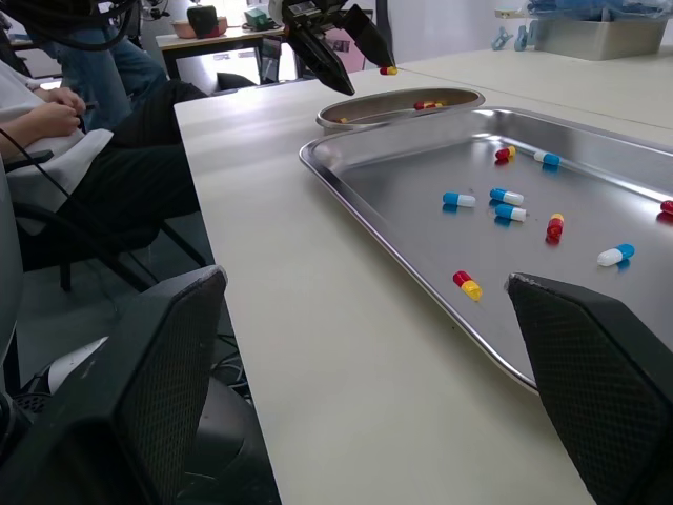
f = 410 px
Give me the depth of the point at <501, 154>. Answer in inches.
13.0 in
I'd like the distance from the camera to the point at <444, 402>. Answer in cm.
14.8 cm
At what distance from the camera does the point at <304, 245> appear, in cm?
25.3 cm
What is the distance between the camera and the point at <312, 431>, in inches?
5.7 in
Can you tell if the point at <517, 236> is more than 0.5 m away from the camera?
No
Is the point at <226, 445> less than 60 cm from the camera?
Yes
